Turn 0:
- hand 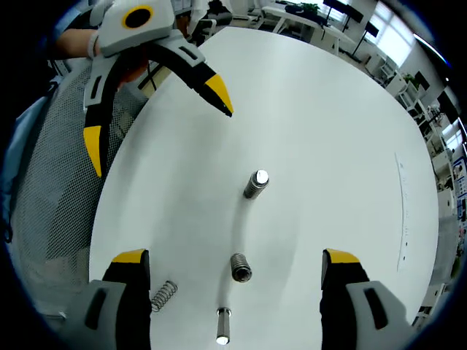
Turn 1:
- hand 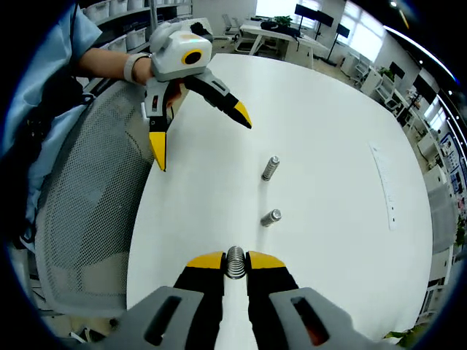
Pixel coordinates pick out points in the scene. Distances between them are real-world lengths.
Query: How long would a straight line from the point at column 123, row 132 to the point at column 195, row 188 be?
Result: roughly 195 millimetres
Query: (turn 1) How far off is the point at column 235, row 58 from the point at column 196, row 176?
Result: roughly 594 millimetres
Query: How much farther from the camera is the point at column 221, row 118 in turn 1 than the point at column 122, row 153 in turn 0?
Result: 139 millimetres
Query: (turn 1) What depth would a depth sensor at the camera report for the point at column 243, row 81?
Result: roughly 416 millimetres
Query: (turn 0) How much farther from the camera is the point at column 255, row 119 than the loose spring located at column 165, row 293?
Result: roughly 90 millimetres
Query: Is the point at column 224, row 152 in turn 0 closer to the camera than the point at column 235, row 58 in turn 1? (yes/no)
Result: yes
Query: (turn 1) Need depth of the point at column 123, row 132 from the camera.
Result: roughly 240 millimetres
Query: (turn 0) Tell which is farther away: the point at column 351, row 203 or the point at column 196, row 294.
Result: the point at column 351, row 203
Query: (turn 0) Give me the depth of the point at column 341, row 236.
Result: roughly 170 millimetres
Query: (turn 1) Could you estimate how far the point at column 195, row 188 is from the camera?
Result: roughly 254 millimetres
